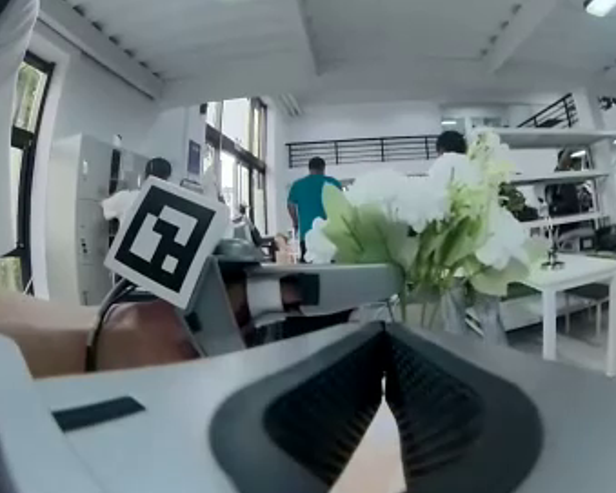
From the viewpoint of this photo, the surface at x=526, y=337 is 2.0 metres away.
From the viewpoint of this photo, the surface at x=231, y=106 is 5.0 metres away.
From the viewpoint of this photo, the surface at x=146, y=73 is 2.7 metres away.
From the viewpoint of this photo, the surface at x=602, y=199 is 2.1 metres away.
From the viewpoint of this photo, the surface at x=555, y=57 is 1.8 metres away.
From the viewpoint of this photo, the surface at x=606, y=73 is 1.8 metres away.
